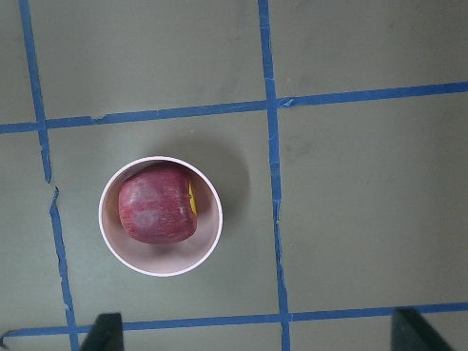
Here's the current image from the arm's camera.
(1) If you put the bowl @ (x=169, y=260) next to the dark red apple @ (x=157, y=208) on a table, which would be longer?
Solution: The bowl.
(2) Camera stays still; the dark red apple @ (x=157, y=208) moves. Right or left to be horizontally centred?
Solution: Right.
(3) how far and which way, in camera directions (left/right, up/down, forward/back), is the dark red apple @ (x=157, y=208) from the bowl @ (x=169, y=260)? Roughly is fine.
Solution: 0.01 m left, 0.06 m up, 0.05 m back.
